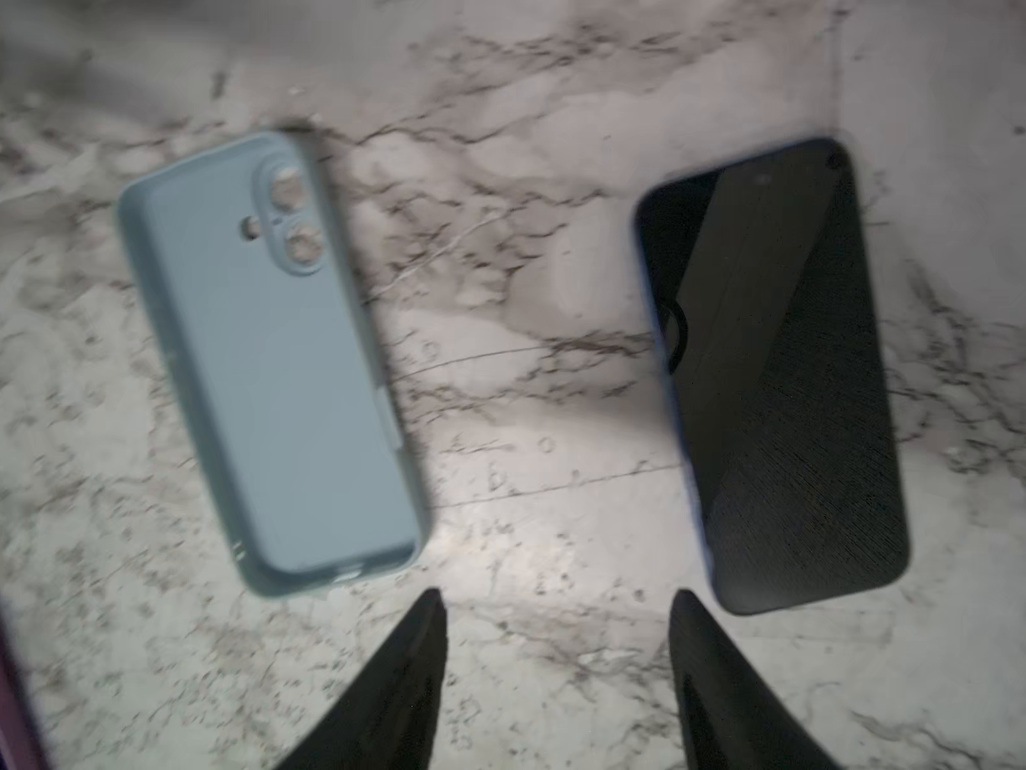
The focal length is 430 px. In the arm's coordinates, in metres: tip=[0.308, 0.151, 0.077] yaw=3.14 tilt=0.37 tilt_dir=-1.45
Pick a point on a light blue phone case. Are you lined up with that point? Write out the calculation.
Light blue phone case: pixel (263, 332)
Going straight down, the gripper lands at: (564, 494)
Offset right in the picture ~ -0.112 m
Offset up in the picture ~ 0.057 m
Picture right, in the arm's axes = (cos(yaw), sin(yaw)) = (cos(3.14), sin(3.14)) = (-1.000, 0.002)
Picture up, in the arm's axes = (-sin(yaw), cos(yaw)) = (-0.002, -1.000)
Move = offset right * picture right + offset up * picture up = -0.112 * (-1.000, 0.002) + 0.057 * (-0.002, -1.000) = (0.112, -0.057) m
New position = tip + move = (0.308, 0.151) + (0.112, -0.057) = (0.420, 0.094) m
Distance to move = sqrt(0.112**2 + (-0.057)**2) = 0.126 m
Lined up (within 0.02 m)? 0.126 >= 0.02, so no
